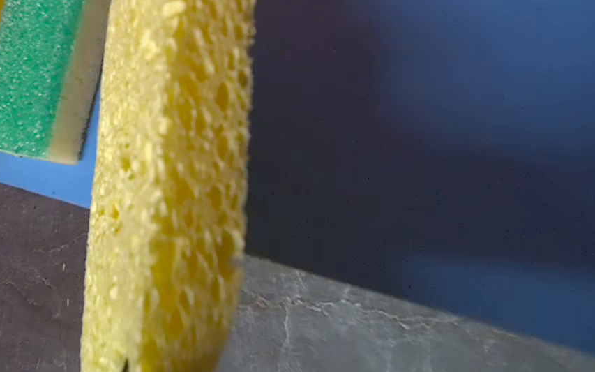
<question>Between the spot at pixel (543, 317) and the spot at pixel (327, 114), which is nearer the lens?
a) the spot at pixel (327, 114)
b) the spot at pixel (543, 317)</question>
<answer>b</answer>
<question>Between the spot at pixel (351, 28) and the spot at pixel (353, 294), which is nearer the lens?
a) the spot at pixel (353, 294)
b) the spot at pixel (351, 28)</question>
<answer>b</answer>
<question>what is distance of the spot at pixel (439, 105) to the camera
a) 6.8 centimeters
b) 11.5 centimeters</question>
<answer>b</answer>
